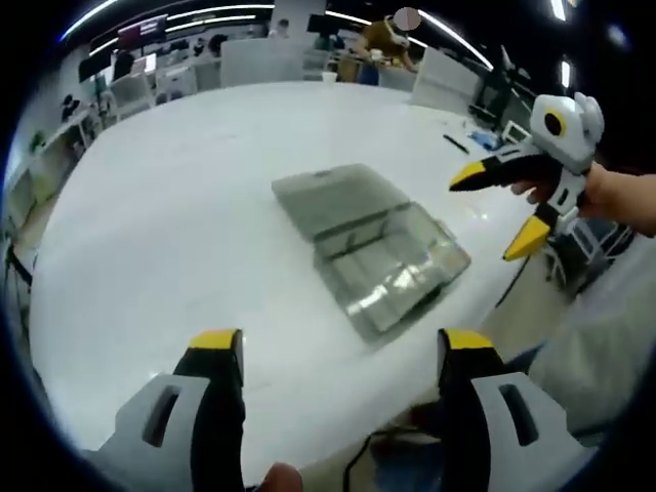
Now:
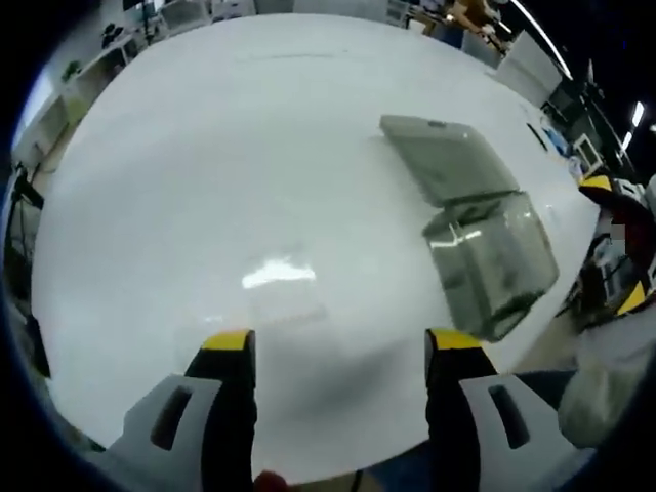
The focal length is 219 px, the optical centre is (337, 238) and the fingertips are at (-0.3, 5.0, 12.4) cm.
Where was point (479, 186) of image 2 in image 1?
[359, 213]
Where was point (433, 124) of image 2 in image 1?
[318, 174]
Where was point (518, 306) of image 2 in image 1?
[426, 300]
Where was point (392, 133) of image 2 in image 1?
[276, 195]
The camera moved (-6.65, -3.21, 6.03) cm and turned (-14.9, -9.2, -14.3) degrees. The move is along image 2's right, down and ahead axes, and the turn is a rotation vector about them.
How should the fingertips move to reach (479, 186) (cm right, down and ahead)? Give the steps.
Match in image 1: (359, 213)
Lens distortion: too large to triangulate
Estimated depth ≈ 21.0 cm
Right of the camera ≈ 16.5 cm
Down from the camera ≈ -6.1 cm
Offset = (right, down, depth) − fingertips = (16.5, -6.1, 21.0) − (-0.3, 5.0, 12.4) = (16.8, -11.1, 8.6) cm
Between the fingers? no
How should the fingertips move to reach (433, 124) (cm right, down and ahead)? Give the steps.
Match in image 1: (318, 174)
Lens distortion: too large to triangulate
Estimated depth ≈ 22.4 cm
Right of the camera ≈ 11.8 cm
Down from the camera ≈ -14.0 cm
Offset = (right, down, depth) − fingertips = (11.8, -14.0, 22.4) − (-0.3, 5.0, 12.4) = (12.1, -19.0, 10.0) cm
Between the fingers? no
